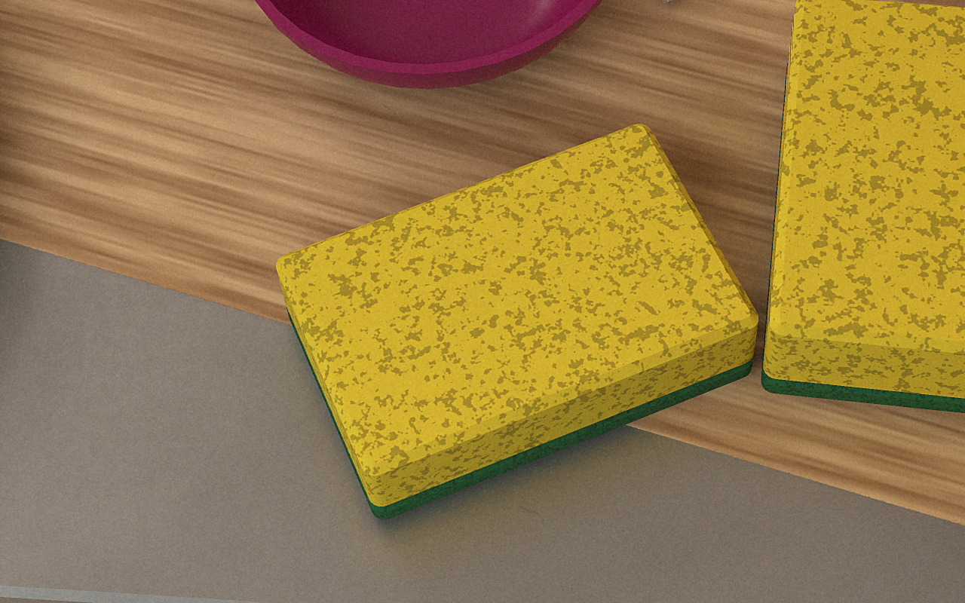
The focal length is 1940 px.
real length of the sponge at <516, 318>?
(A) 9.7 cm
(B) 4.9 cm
(A)
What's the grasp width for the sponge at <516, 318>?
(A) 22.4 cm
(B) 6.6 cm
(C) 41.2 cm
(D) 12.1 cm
(B)
